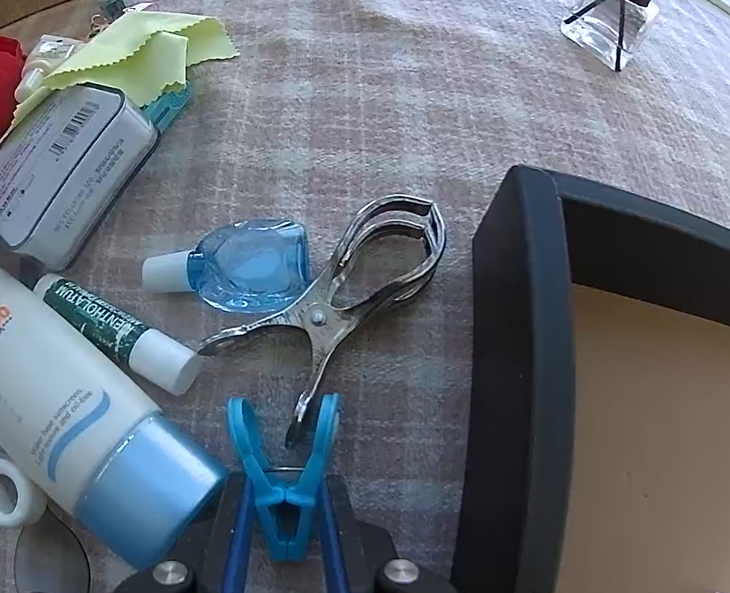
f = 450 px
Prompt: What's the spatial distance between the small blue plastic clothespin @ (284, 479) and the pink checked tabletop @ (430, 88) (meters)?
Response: In the real scene, the small blue plastic clothespin @ (284, 479) and the pink checked tabletop @ (430, 88) are separated by 0.170 m, point to point.

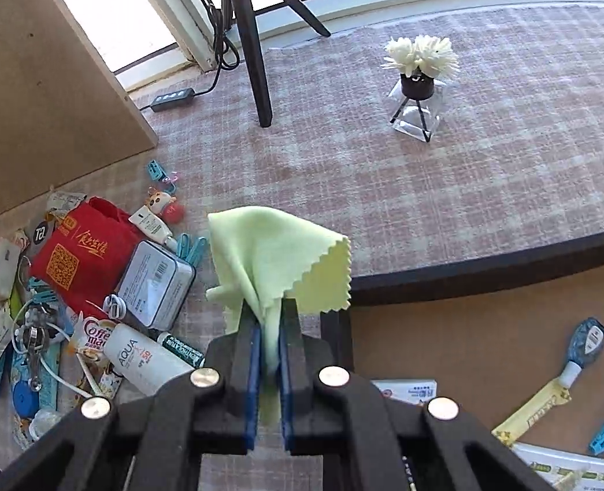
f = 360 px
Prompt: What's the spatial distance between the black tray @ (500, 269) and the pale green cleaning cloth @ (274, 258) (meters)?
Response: In the real scene, the black tray @ (500, 269) and the pale green cleaning cloth @ (274, 258) are separated by 0.176 m, point to point.

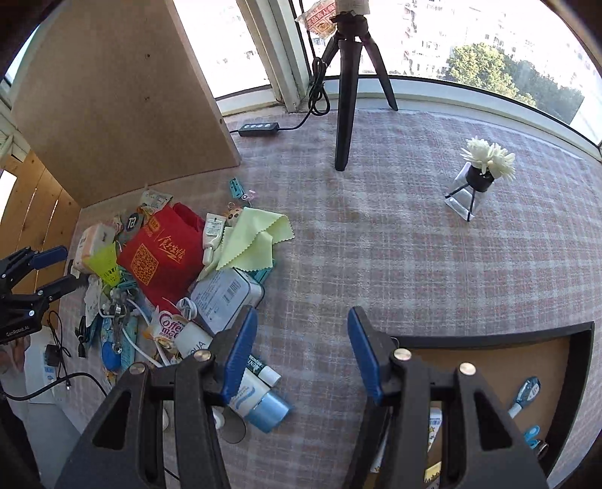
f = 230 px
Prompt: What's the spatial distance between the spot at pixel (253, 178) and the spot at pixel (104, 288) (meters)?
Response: In the real scene, the spot at pixel (253, 178) and the spot at pixel (104, 288) are separated by 0.308 m, point to point.

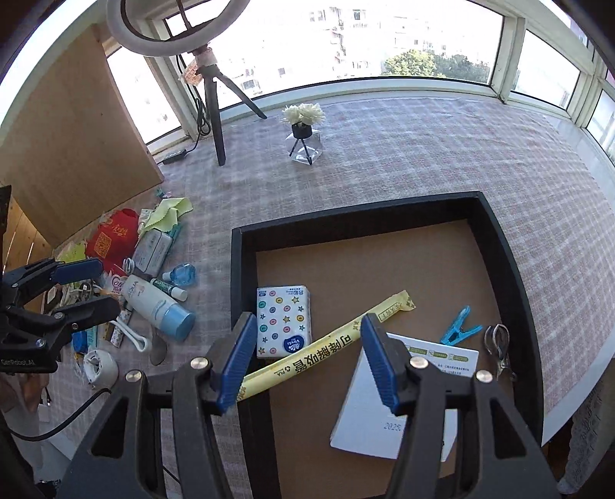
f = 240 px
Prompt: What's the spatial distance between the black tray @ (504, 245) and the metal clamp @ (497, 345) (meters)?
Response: In the real scene, the black tray @ (504, 245) and the metal clamp @ (497, 345) are separated by 0.115 m, point to point.

